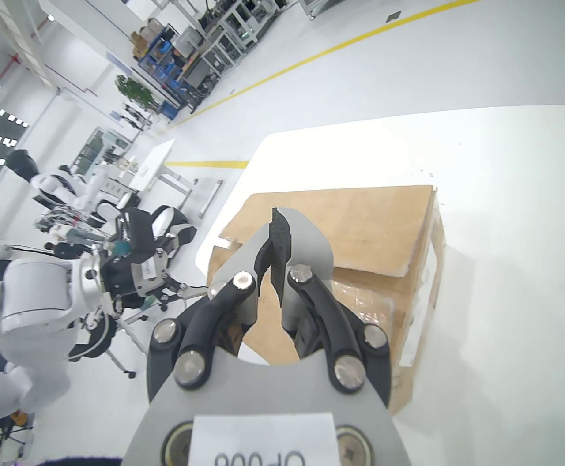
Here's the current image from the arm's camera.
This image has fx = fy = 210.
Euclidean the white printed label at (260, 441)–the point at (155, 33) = 5.78 metres
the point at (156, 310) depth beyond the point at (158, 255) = 1.61 metres
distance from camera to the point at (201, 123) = 3.83 metres
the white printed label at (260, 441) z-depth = 0.04 metres
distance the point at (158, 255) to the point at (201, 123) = 4.15 metres
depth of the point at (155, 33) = 3.78 metres
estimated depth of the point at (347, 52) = 1.89 metres
